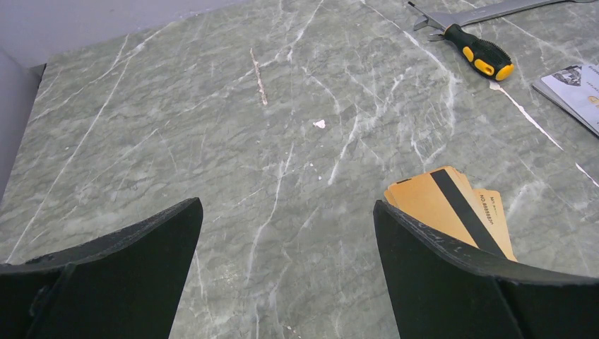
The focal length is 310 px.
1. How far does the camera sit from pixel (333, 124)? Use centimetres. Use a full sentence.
Pixel (333, 124) is at a depth of 30 cm.
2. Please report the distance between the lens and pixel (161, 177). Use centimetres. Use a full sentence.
The distance between the lens and pixel (161, 177) is 29 cm.
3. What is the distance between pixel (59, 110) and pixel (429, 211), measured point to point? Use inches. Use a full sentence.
The actual distance between pixel (59, 110) and pixel (429, 211) is close to 17 in.
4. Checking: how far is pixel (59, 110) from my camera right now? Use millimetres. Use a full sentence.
The distance between the lens and pixel (59, 110) is 364 mm.
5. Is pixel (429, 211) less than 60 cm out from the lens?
yes
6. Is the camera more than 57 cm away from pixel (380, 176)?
no
